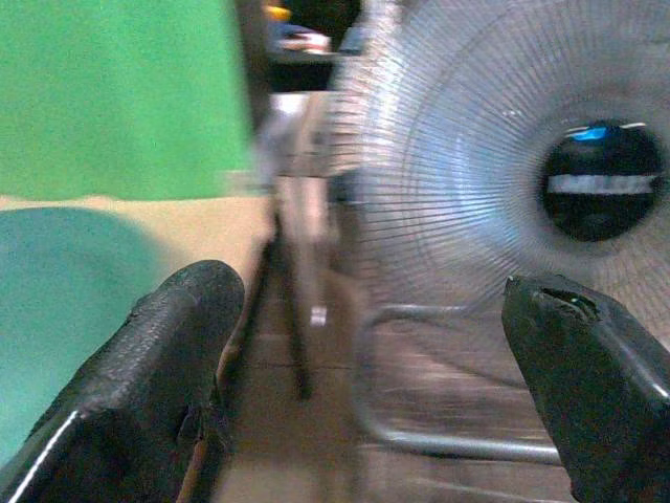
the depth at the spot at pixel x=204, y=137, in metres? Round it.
0.37 metres
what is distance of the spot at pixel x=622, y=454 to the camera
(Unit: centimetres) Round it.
6 centimetres
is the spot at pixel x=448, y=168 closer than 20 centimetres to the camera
No
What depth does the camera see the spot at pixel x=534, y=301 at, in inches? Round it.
3 inches
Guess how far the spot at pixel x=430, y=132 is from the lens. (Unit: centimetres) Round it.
32 centimetres
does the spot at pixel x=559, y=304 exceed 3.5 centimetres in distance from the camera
Yes
